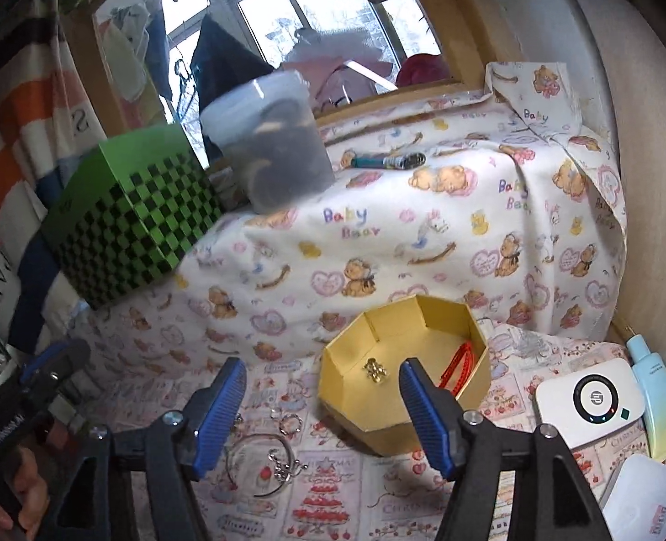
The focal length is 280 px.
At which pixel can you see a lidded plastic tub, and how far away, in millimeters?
(275, 150), 195 millimeters

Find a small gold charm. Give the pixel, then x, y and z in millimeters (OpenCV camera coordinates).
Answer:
[376,370], at (36, 82, 218)

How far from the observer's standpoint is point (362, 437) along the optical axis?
149mm

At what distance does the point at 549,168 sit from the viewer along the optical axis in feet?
0.493

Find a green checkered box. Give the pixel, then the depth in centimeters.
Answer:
(129, 219), 18.4 centimeters

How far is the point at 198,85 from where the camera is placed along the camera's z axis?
53.0cm

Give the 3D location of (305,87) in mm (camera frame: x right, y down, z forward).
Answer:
(-21, -148, 190)

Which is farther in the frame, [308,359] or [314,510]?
[308,359]

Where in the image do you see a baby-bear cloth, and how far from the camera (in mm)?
(417,237), 194 mm

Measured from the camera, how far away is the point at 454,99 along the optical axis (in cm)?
23.8

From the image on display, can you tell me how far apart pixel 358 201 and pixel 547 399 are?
19.6 cm

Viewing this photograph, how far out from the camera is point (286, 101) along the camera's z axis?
180mm

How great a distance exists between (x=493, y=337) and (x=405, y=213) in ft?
0.441

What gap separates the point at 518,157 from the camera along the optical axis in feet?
0.509

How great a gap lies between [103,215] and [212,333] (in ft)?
0.549

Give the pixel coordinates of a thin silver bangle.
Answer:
(252,465)

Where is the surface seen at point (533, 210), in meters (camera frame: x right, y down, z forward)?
(0.148, -0.047, 0.165)

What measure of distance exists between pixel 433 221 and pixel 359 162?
0.096 m

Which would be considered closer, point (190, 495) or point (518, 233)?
point (190, 495)

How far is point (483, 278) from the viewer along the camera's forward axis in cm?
20.8

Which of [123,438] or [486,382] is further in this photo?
[486,382]

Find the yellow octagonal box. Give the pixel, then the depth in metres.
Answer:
[371, 420], 0.184 metres

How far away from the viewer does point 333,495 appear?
0.466 feet
